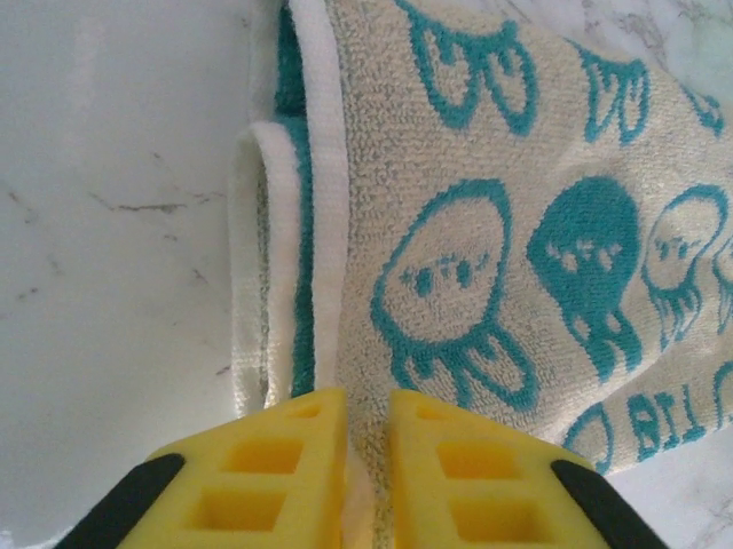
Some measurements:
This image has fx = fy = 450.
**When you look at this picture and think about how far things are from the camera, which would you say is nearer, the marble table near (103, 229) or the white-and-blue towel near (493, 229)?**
The marble table.

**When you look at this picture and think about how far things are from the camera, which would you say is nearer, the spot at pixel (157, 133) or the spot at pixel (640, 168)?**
The spot at pixel (157, 133).

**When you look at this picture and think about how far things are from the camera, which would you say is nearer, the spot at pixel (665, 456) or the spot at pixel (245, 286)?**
The spot at pixel (245, 286).

